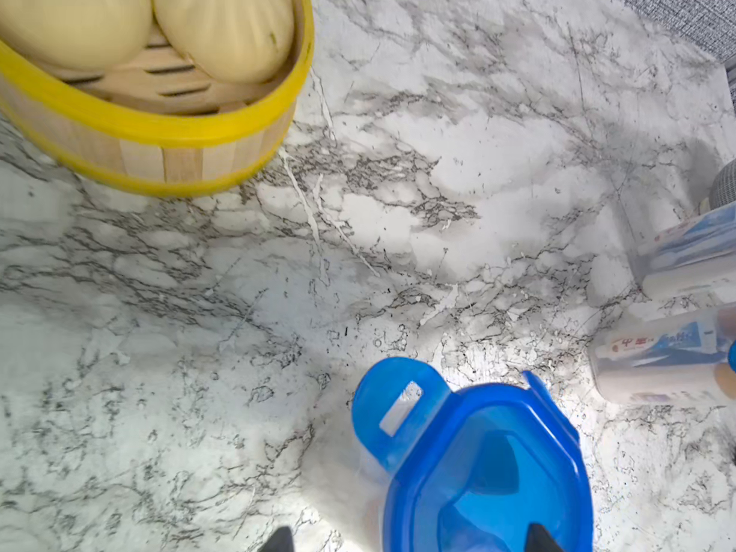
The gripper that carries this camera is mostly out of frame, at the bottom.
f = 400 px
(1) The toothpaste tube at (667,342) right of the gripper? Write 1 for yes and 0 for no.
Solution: 1
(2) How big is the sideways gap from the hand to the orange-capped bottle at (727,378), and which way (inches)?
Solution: 8.9 in right
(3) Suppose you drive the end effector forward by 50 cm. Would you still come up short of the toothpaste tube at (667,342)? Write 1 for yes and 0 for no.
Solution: 0
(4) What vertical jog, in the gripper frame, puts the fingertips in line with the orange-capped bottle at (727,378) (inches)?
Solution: 3.0 in down
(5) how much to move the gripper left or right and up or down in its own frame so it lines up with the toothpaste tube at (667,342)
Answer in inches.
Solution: 8.2 in right, 2.9 in down
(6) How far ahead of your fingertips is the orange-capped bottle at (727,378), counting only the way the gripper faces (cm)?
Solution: 16.9 cm
